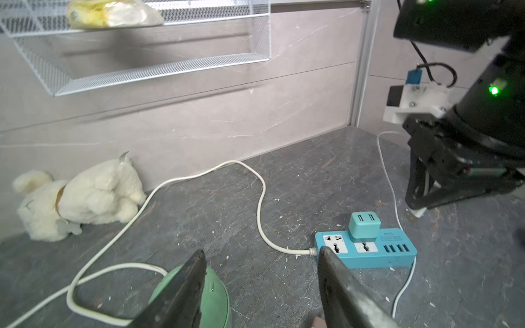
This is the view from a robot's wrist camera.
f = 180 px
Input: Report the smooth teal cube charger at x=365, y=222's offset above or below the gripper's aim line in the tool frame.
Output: down: 14.1 cm
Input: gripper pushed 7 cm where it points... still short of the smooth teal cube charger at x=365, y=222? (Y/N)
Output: Y
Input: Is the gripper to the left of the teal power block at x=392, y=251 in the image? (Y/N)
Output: Y
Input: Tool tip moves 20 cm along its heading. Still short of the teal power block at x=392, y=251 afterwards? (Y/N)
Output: N
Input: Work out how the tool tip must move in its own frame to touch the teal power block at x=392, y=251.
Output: right: 22.1 cm, then down: 18.6 cm, then forward: 14.7 cm
